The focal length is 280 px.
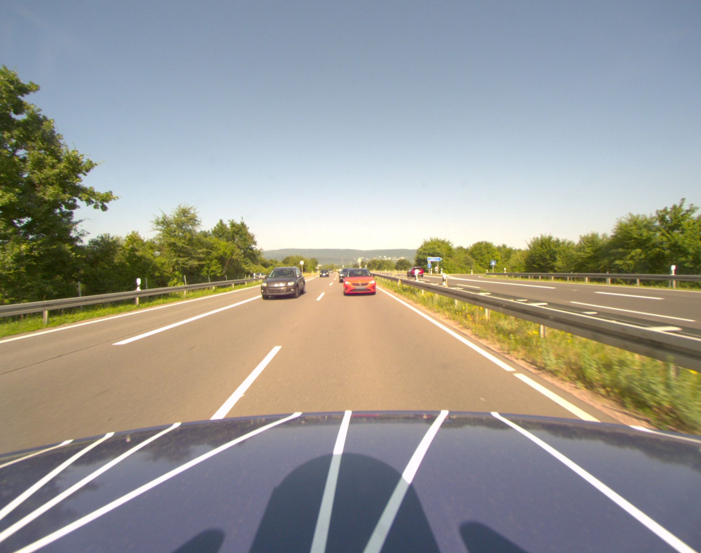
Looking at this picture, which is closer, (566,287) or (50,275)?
(50,275)

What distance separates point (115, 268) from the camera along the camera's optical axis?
16.3 metres

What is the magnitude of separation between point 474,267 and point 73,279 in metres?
78.4

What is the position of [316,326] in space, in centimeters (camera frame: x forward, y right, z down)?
(810, -98, 140)

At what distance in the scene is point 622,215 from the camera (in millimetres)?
22494

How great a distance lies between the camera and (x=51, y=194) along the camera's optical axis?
9.99 m

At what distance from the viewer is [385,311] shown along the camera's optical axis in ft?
32.9

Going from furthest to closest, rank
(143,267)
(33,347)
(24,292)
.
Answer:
(143,267) → (24,292) → (33,347)

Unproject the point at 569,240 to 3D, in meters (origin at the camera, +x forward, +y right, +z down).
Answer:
(35.11, 26.82, -4.41)

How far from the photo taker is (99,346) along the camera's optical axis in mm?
6759

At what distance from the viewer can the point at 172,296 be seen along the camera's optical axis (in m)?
18.1

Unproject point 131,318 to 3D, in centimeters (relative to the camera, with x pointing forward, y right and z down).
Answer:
(1107, -857, 162)

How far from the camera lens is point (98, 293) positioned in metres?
16.5

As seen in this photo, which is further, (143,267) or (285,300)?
(143,267)

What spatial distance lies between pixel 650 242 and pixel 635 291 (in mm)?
11227

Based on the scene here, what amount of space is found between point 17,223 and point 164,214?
36.9 ft

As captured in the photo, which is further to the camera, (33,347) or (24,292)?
(24,292)

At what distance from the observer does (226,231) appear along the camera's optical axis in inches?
1694

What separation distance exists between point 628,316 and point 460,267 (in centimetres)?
6703

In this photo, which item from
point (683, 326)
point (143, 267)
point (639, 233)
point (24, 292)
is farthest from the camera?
point (639, 233)

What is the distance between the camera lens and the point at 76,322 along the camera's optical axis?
10.1 meters

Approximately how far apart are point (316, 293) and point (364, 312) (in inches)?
347

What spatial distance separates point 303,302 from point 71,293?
34.4 ft
